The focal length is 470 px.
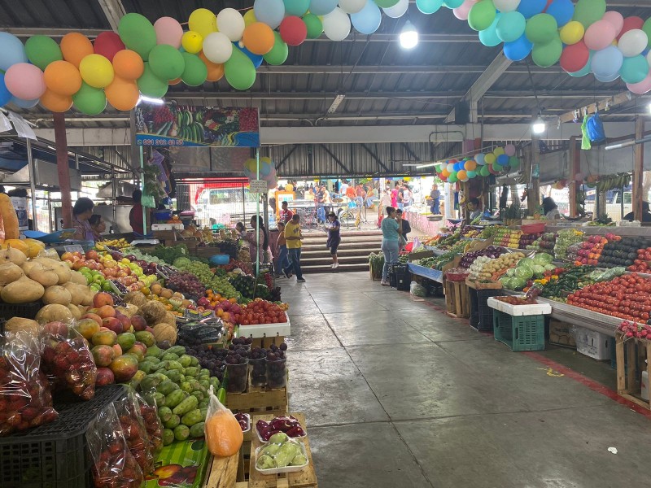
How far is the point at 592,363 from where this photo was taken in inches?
221

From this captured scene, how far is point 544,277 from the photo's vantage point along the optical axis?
6973mm

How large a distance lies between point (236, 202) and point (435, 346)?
1720 centimetres

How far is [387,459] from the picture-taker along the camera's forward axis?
3.49 meters

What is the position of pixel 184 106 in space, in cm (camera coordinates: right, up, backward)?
(-232, 227, -779)

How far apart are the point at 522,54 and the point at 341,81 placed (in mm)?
6682

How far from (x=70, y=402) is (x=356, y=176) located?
48.2ft

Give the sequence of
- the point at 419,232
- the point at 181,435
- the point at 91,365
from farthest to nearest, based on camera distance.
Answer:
the point at 419,232, the point at 181,435, the point at 91,365

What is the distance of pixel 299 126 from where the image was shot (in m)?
14.8

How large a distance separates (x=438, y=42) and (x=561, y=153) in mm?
4300

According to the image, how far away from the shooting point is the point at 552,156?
40.2ft

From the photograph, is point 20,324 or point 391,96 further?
point 391,96

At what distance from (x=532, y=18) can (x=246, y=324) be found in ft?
15.4

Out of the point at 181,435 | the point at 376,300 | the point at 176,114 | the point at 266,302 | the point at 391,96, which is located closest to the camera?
the point at 181,435

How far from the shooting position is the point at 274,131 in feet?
46.3

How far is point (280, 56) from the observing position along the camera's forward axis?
5223 mm

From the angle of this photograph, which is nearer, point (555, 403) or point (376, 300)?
point (555, 403)

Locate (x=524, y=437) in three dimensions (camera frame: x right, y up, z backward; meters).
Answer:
(1.58, -1.54, -3.77)

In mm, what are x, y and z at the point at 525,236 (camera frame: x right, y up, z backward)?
(3652, 141, -8656)

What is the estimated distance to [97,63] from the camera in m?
4.76

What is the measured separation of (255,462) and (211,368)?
92cm

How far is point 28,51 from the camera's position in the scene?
188 inches

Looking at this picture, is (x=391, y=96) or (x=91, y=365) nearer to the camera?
(x=91, y=365)
